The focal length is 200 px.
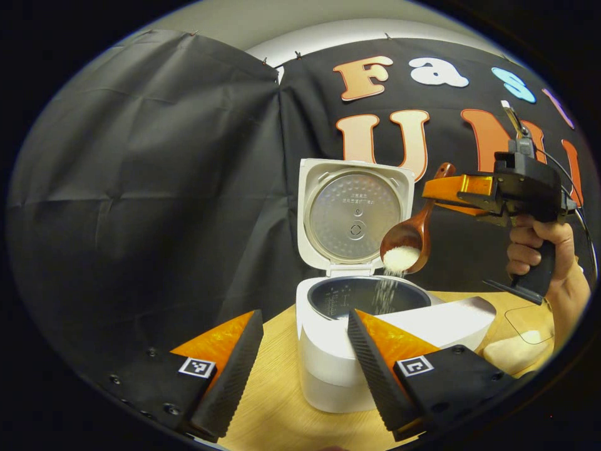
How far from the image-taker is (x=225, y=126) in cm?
59.9

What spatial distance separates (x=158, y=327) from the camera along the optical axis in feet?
1.37

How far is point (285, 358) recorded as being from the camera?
293 millimetres

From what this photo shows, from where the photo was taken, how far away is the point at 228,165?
0.63 metres

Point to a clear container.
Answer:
[532,322]

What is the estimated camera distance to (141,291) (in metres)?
0.40

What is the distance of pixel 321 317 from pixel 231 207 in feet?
1.75

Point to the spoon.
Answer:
(410, 235)

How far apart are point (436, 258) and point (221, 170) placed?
778 mm

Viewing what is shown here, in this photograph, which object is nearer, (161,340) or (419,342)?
(419,342)

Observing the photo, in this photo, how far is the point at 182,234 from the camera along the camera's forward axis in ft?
1.67

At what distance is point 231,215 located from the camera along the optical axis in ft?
2.13

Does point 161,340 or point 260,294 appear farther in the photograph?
point 260,294

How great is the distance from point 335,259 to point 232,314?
1.524 ft

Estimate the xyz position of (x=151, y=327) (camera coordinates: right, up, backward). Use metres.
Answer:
(-0.452, -0.345, -0.399)

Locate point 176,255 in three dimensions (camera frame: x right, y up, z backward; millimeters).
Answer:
(-358, -97, -495)

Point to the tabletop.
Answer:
[272, 400]

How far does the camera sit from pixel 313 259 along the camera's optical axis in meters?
0.40

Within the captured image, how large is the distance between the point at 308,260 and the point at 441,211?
1.435ft

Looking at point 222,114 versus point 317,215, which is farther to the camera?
point 222,114

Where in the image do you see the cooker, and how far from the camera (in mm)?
[340,351], 118 mm
